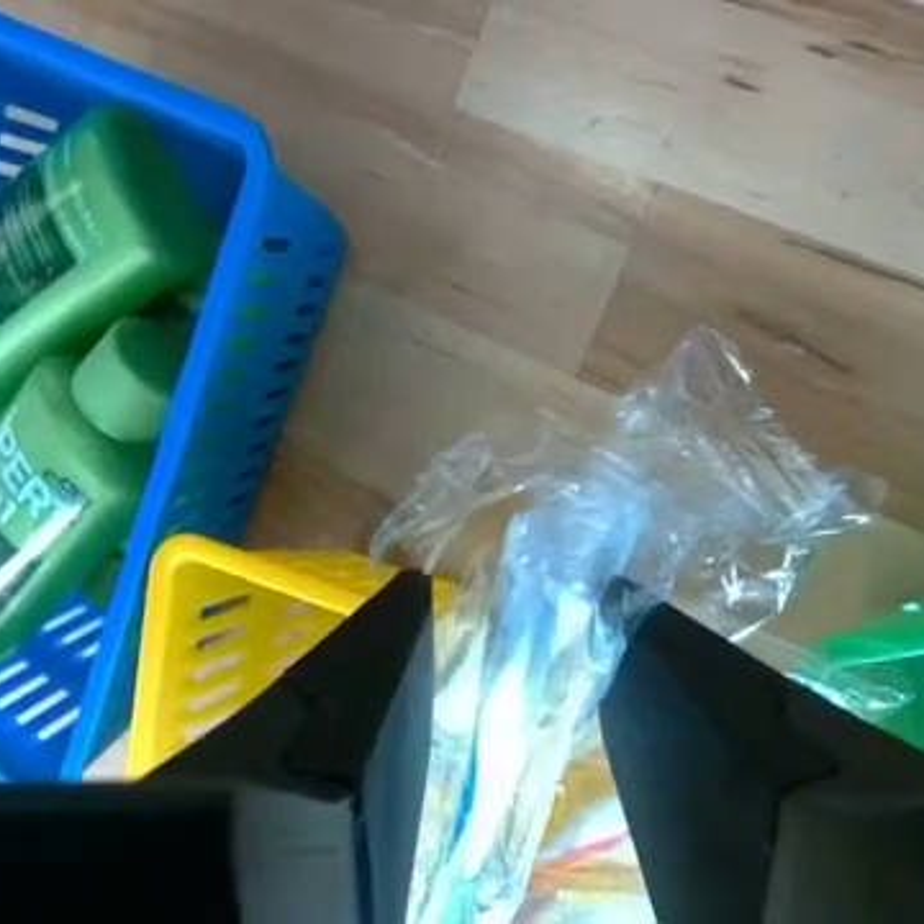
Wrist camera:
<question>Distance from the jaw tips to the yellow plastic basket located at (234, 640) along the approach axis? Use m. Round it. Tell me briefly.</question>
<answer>Something like 0.05 metres.</answer>
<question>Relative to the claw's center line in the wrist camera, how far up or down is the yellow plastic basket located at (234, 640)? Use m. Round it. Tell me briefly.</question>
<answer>About 0.03 metres down.</answer>
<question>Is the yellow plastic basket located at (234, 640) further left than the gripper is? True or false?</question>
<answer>True</answer>
